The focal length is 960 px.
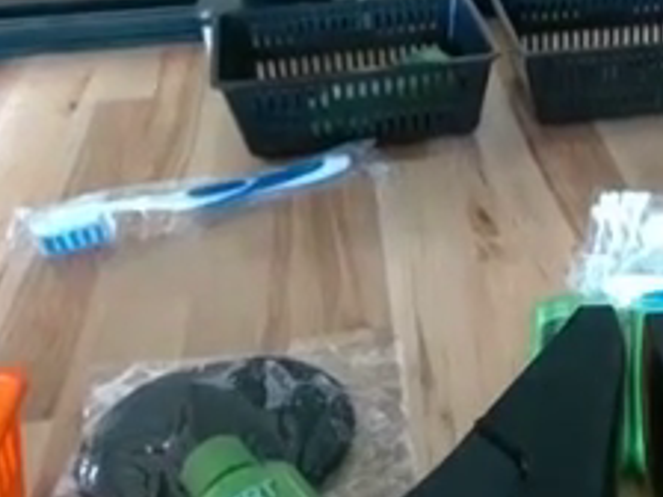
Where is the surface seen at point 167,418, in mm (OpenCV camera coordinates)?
(-56, 61, 369)

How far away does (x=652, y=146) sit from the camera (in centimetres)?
52.4

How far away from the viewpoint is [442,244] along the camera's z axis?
46.7cm

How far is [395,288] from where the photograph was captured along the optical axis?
444 millimetres

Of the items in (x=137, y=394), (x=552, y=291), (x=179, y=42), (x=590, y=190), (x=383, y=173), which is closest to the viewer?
(x=137, y=394)

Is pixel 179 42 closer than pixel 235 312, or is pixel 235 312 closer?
pixel 235 312

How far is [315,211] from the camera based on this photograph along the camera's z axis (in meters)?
0.507

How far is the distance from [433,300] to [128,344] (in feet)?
0.427

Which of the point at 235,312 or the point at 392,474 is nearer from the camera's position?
the point at 392,474

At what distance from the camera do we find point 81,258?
495 millimetres

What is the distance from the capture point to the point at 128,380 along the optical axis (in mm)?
415

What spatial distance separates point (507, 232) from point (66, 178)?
9.72 inches

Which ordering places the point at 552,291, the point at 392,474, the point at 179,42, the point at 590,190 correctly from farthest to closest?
1. the point at 179,42
2. the point at 590,190
3. the point at 552,291
4. the point at 392,474

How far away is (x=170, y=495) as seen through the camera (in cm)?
34.6

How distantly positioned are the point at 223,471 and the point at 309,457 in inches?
1.44

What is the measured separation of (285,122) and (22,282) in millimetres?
154

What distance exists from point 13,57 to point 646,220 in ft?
1.566

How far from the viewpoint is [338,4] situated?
0.610 metres

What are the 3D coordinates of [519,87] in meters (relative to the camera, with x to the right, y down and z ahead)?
(0.120, -0.103, 0.602)

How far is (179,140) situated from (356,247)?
0.163m

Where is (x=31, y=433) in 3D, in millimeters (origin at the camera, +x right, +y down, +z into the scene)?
(-110, 70, 399)

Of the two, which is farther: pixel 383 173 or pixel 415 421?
pixel 383 173

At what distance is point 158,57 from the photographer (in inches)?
27.40
